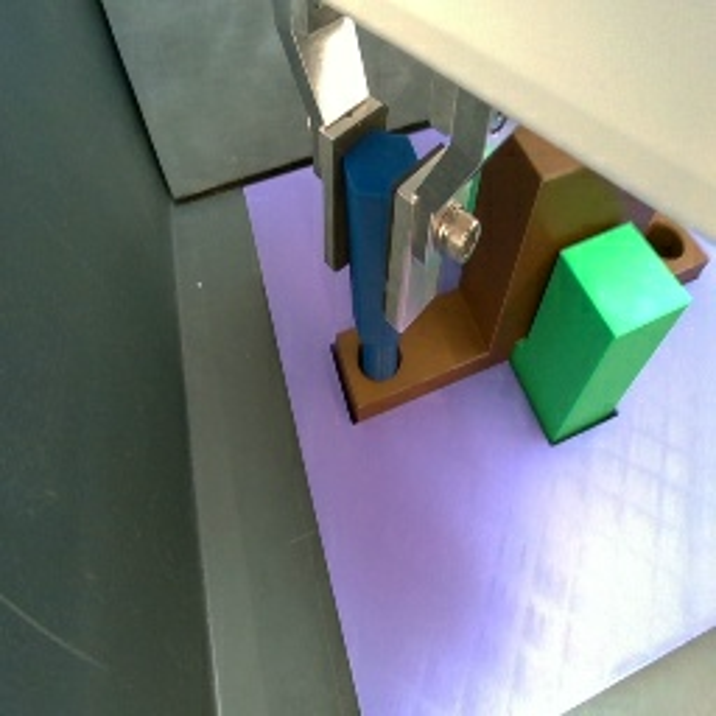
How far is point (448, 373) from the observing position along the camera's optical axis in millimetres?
187

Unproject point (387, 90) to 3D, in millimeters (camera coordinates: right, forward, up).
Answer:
(30, 343, 160)

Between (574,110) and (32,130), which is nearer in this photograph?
(574,110)

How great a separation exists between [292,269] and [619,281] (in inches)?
5.70

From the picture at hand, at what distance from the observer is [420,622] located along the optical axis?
152mm

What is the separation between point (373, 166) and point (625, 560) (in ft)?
0.46

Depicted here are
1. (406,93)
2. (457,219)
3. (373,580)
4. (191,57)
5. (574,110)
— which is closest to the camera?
(574,110)

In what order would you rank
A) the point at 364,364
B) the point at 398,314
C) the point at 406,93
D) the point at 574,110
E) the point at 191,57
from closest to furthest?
the point at 574,110, the point at 398,314, the point at 364,364, the point at 191,57, the point at 406,93

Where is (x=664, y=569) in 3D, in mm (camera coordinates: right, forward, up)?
(114, 157, -57)

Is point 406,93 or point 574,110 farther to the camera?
point 406,93

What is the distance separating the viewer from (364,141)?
0.14 meters

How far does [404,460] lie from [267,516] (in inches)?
3.33

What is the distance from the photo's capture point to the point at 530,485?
17.2cm

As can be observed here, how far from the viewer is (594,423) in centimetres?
18.3

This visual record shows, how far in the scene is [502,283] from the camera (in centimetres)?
16.5

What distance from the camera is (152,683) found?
0.16m

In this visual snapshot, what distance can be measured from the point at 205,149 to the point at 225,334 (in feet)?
0.39

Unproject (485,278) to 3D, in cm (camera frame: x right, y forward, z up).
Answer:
(5.5, 17.7, 2.5)

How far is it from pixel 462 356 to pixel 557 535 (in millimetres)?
64

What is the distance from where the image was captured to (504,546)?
16.2 centimetres

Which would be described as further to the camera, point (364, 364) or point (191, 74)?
point (191, 74)

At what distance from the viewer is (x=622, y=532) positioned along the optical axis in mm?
163

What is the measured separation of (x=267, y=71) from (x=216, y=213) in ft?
0.29
